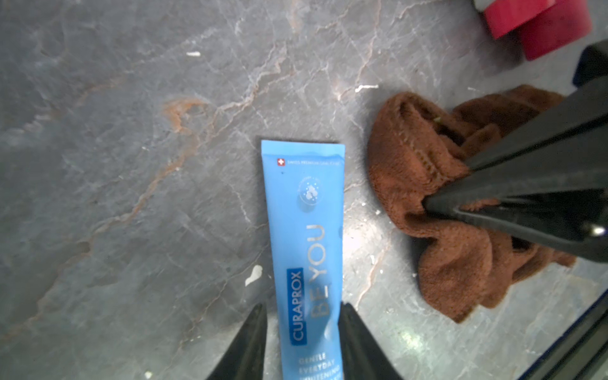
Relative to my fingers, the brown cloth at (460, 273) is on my right.
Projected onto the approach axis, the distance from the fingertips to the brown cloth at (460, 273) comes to 2.6cm.
